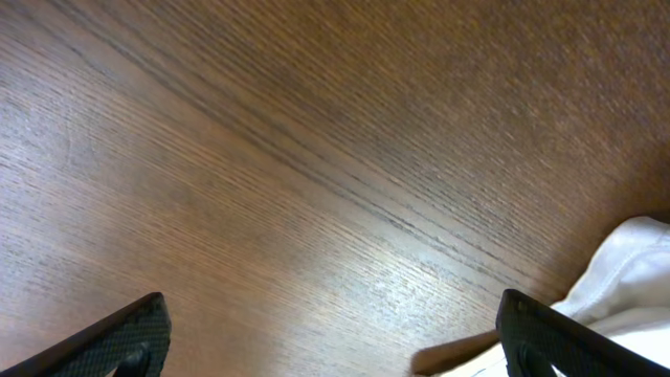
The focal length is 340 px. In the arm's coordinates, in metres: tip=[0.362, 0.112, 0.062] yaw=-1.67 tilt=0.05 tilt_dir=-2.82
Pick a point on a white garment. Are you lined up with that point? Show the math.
White garment: at (623, 278)
Going straight down, the gripper lands at: (331, 186)
Gap right in the picture: about 0.163 m
Gap up in the picture: about -0.057 m
Picture right, in the arm's axes = (cos(yaw), sin(yaw)) = (cos(-1.67), sin(-1.67)) = (-0.099, -0.995)
Picture up, in the arm's axes = (-sin(yaw), cos(yaw)) = (0.995, -0.099)
Move = gap right * picture right + gap up * picture up = 0.163 * (-0.099, -0.995) + (-0.057) * (0.995, -0.099) = (-0.073, -0.157) m
Goal = tip + move = (0.362, 0.112) + (-0.073, -0.157) = (0.289, -0.045) m
Length of the move = sqrt((-0.073)^2 + (-0.157)^2) = 0.173 m
Lined up (within 0.02 m)? 0.173 >= 0.02, so no
